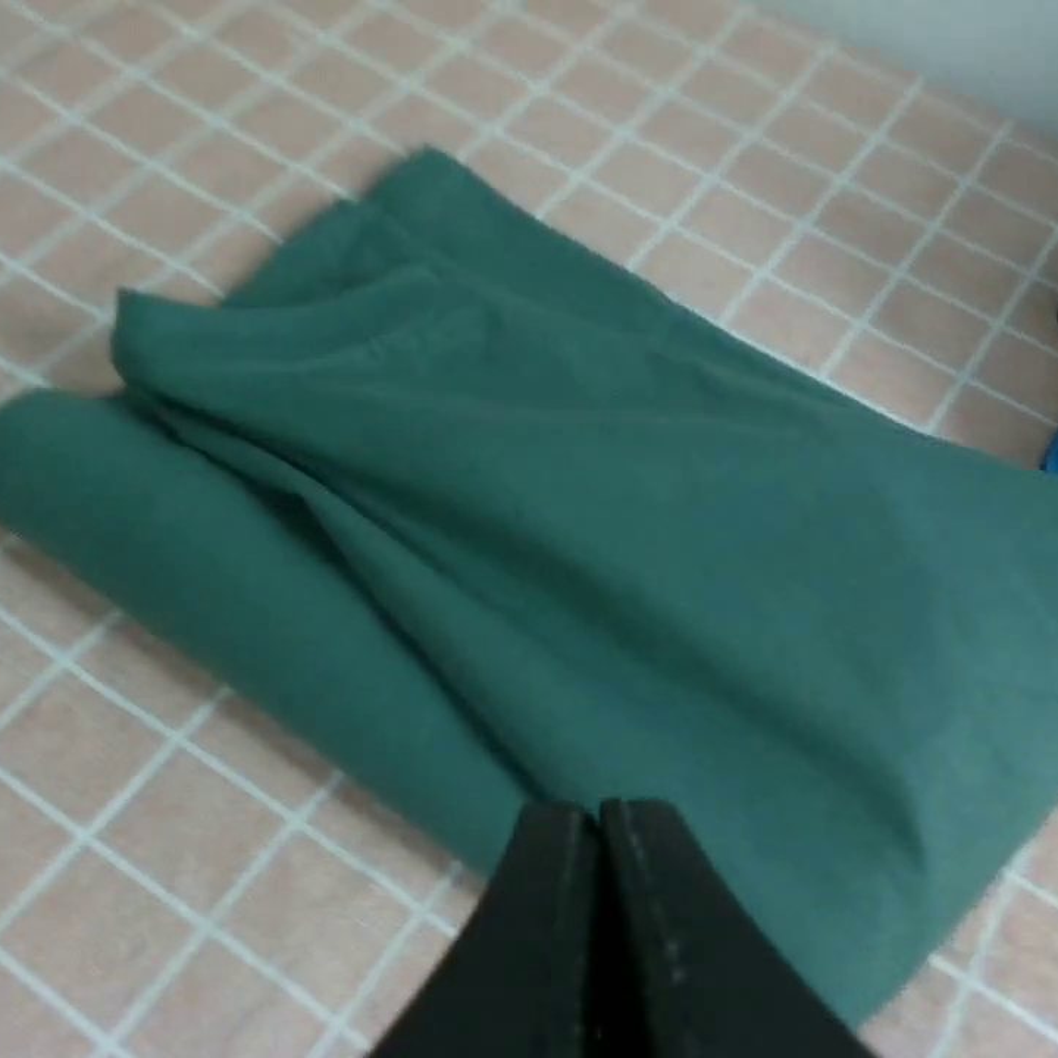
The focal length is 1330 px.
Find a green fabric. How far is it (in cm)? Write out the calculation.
Location: (569, 563)
Edge pixels: (114, 335), (1047, 812)
Apparent size = sqrt((1047 - 114)**2 + (812 - 335)**2) = 1048 px
True size ~ 34.1 cm
Distance = focal length * true size / apparent size = 1330 * 34.1 / 1048 = 43.3 cm
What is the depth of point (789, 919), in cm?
37.1
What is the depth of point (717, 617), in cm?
41.1
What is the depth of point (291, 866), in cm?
39.8
